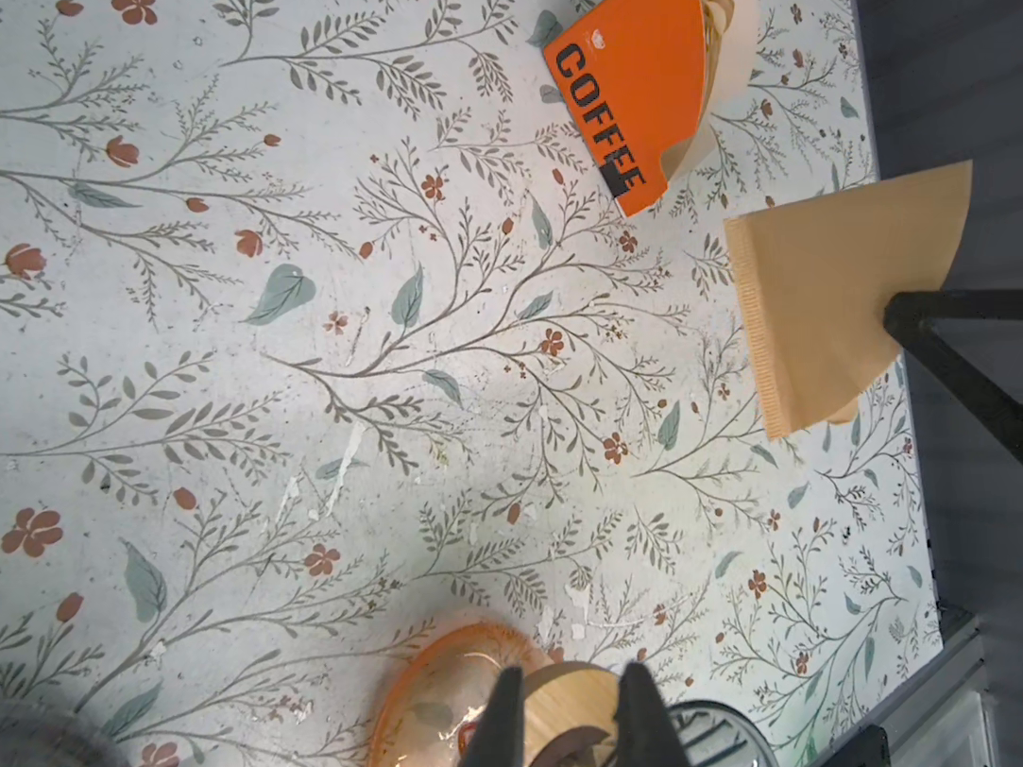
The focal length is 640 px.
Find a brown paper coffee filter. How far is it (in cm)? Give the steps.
Position in the image: (823, 301)
Opposite edges: (844, 191), (885, 370)
Apparent size = √((885 - 844)² + (370 - 191)²) = 184 px
Real size ≈ 7.5 cm
Depth = focal length × real size / apparent size = 640 × 7.5 / 184 = 26.1 cm
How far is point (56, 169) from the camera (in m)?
0.246
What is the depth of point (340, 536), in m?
0.296
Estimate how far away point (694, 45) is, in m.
0.326
